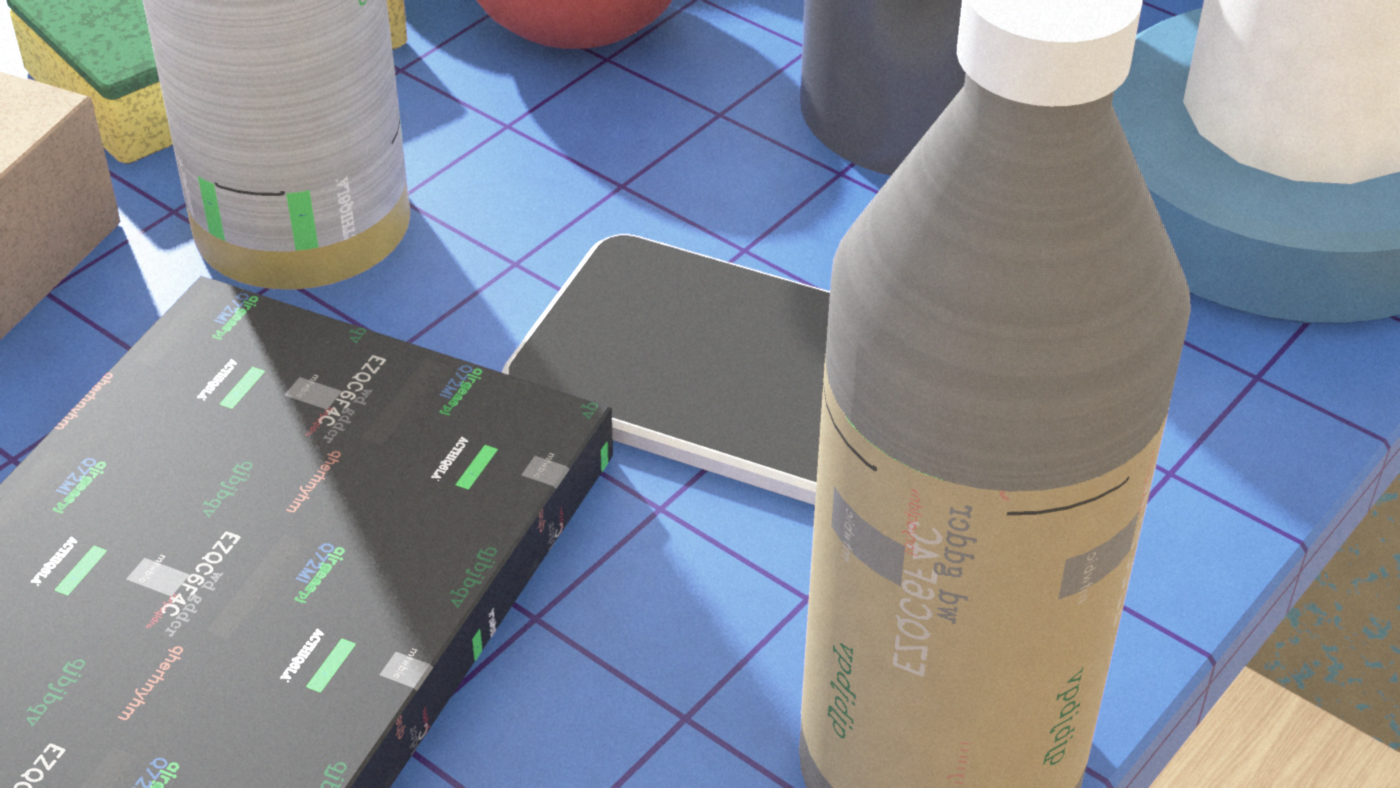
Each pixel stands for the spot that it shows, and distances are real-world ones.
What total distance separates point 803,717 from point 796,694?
29 millimetres

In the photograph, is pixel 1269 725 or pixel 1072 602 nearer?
pixel 1072 602

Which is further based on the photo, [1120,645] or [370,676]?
[1120,645]

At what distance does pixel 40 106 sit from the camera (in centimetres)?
60.6

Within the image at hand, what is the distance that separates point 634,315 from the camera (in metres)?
0.602

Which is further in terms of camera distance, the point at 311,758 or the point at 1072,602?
the point at 311,758

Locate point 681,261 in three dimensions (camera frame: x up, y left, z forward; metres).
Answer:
(0.040, 0.006, 0.620)

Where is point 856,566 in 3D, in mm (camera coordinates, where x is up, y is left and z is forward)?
(-35, -32, 420)

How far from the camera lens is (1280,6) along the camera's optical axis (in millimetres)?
575

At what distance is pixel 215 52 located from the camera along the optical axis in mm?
564

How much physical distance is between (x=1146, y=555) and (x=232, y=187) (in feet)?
0.913

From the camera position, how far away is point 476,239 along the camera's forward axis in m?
0.640

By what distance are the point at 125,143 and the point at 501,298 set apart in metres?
0.139

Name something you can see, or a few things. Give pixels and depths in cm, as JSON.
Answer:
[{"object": "bottle", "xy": [990, 421], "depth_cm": 37.4}]

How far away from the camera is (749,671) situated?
518 millimetres

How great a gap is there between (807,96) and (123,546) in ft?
0.903

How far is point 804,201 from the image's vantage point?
0.655m

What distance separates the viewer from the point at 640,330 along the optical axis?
1.961ft
